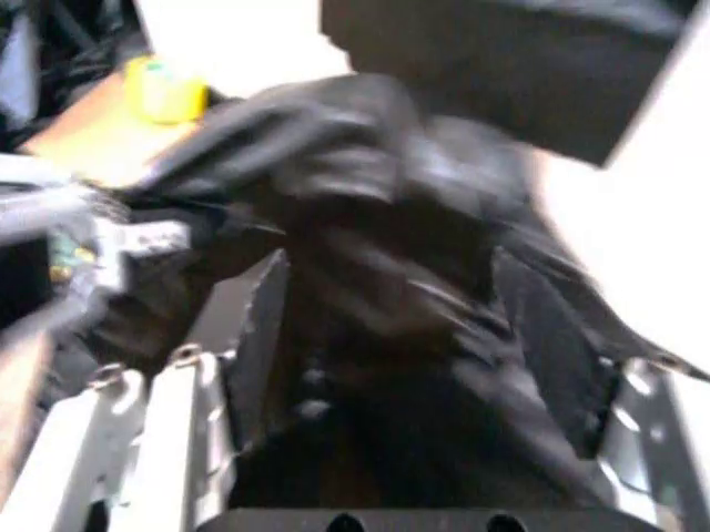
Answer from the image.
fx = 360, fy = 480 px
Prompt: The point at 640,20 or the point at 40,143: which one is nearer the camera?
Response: point at 640,20

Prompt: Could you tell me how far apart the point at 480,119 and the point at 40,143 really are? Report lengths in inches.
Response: 26

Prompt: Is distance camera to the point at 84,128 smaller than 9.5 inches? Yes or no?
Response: no

